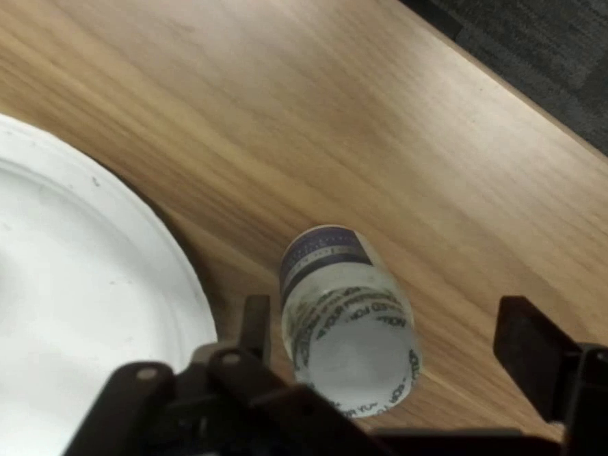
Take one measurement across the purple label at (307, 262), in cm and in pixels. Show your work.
Real size ~ 3.5 cm
Edge pixels: (280, 275), (358, 239)
Apparent size = sqrt((358 - 280)**2 + (275 - 239)**2) = 86 px
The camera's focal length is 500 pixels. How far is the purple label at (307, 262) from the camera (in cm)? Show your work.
Distance from the camera = focal length * real size / apparent size = 500 * 3.5 / 86 = 20.3 cm
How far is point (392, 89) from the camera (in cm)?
21.1
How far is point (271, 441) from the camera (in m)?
0.092
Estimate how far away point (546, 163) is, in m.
0.223
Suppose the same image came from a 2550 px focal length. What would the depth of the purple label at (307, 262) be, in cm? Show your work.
Distance from the camera = focal length * real size / apparent size = 2550 * 3.5 / 86 = 103.8 cm
